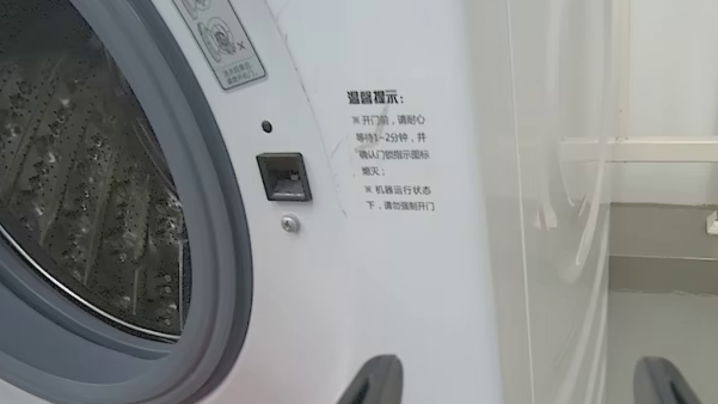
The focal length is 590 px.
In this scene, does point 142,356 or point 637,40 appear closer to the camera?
point 142,356

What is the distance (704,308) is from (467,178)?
911 mm

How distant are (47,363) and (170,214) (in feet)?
1.101

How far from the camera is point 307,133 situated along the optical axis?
10.65 inches

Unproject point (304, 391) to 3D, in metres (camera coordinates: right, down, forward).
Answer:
(-0.033, 0.106, 0.333)

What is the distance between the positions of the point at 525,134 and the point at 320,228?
103 mm

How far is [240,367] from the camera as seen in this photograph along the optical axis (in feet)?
1.146

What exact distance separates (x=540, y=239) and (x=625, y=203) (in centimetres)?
105.3

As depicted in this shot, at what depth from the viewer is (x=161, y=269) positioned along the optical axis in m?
0.727

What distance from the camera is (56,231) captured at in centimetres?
68.0

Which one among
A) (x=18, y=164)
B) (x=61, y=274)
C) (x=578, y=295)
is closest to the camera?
(x=578, y=295)

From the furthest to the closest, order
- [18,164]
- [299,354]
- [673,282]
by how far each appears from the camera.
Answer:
[673,282]
[18,164]
[299,354]

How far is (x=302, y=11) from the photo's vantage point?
0.231 m

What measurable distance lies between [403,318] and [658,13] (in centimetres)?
108.8

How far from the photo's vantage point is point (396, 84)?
22.4cm

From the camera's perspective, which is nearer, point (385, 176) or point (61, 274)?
point (385, 176)

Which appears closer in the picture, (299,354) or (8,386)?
(299,354)

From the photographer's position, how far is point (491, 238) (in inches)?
9.23

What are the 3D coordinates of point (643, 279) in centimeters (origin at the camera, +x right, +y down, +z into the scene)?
(51.7, 13.1, 100.7)

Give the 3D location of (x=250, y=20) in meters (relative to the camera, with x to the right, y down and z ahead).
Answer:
(-0.040, -0.069, 0.263)

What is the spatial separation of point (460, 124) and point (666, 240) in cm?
98.3

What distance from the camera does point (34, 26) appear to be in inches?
27.05

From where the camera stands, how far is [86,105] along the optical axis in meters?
0.755
